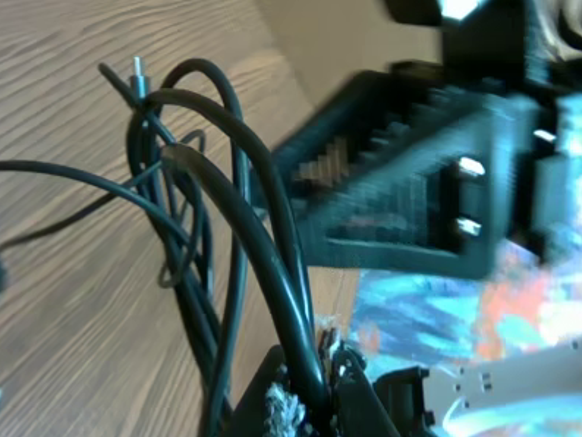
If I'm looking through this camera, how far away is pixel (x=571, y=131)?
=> 14.7 centimetres
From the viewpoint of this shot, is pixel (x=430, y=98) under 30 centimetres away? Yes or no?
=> yes
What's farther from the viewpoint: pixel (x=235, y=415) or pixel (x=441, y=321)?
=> pixel (x=441, y=321)
